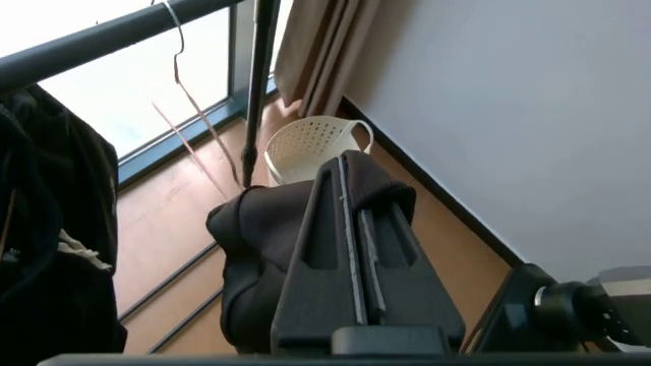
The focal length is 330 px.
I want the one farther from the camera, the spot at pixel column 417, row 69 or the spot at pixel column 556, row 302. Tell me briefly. the spot at pixel column 417, row 69
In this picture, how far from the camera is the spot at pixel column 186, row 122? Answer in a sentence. It's 5.2 ft away.
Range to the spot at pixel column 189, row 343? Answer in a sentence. The spot at pixel column 189, row 343 sits about 4.0 ft away.
